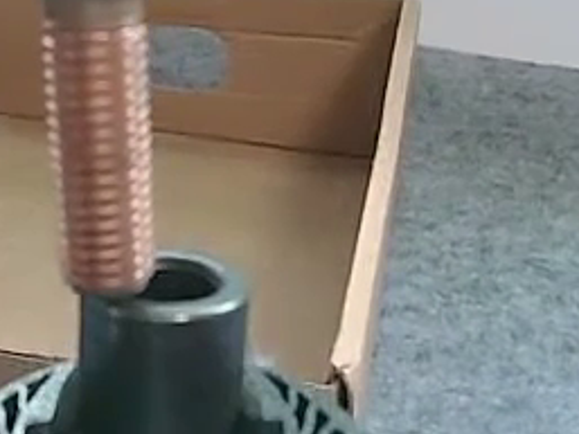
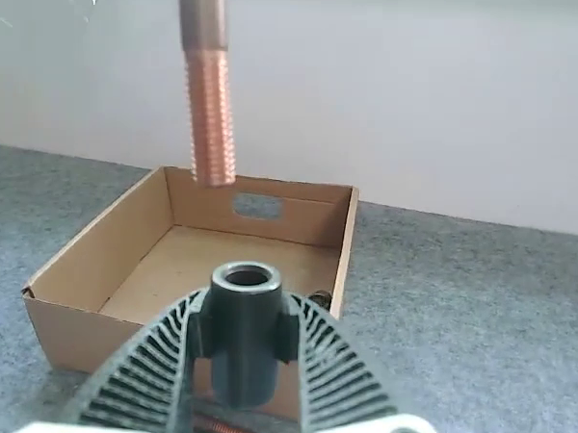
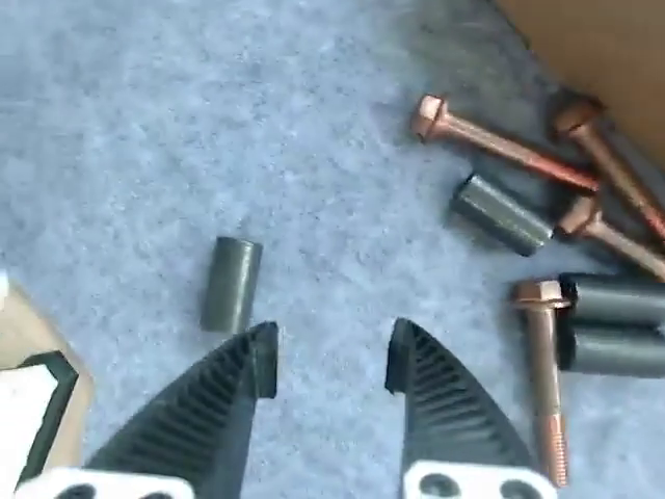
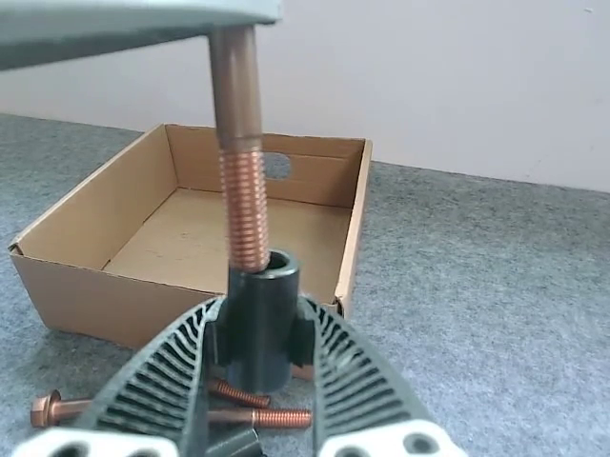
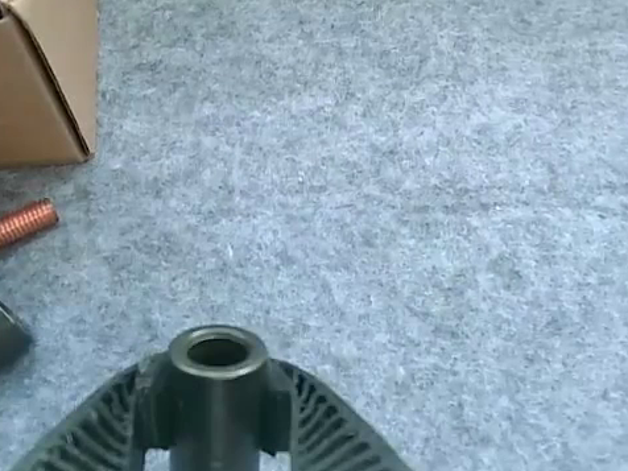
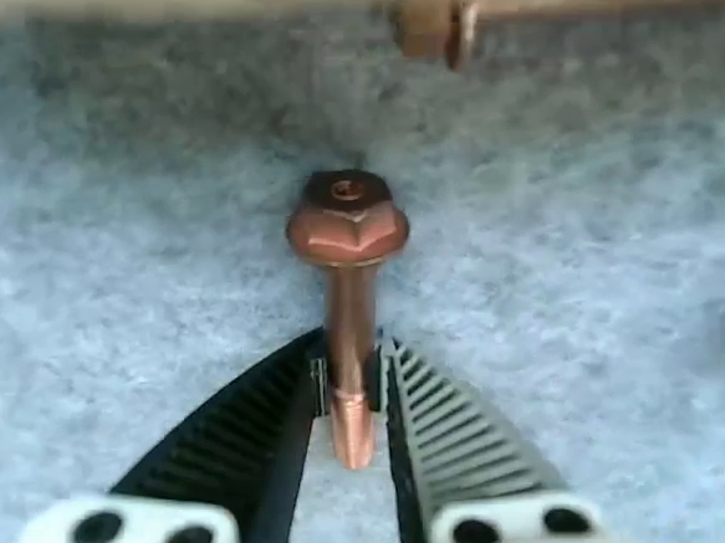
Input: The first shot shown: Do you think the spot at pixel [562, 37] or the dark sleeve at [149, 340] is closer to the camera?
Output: The dark sleeve at [149, 340]
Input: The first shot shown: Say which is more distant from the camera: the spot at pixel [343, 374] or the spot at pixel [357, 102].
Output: The spot at pixel [357, 102]
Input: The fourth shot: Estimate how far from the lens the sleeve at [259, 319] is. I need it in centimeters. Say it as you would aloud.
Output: Eleven centimetres
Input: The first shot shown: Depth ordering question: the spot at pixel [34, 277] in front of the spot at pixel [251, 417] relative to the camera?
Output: No
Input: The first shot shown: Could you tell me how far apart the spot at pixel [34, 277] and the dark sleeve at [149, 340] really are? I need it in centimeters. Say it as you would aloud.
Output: Twenty-two centimetres
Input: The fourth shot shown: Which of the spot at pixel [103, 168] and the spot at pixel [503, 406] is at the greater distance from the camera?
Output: The spot at pixel [103, 168]
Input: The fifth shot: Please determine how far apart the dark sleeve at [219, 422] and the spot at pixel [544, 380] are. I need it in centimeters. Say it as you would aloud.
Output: Eleven centimetres
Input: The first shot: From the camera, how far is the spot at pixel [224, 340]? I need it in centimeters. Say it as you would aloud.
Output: Eleven centimetres
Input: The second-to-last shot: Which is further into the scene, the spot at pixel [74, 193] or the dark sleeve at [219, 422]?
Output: The spot at pixel [74, 193]
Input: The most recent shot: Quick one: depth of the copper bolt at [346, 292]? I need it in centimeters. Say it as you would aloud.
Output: Ten centimetres
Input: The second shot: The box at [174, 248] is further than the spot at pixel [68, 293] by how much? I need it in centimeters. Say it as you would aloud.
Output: Eleven centimetres
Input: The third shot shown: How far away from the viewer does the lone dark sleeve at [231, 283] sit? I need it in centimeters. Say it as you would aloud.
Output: Eighteen centimetres
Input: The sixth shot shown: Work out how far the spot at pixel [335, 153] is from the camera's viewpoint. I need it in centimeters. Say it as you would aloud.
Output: Nine centimetres
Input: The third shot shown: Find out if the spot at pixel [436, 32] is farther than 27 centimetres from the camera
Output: No
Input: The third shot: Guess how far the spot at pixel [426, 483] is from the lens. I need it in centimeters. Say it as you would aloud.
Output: Eight centimetres
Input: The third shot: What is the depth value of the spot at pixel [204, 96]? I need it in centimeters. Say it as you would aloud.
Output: Nineteen centimetres
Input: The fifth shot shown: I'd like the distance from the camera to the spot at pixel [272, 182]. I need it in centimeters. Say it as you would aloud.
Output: Twenty centimetres
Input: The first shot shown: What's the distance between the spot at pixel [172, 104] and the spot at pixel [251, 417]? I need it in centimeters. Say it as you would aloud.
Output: Twenty-seven centimetres
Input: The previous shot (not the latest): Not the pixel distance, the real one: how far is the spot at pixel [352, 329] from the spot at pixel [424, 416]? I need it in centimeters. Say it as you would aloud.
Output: Three centimetres
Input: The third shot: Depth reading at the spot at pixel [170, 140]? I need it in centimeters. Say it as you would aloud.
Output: Nineteen centimetres
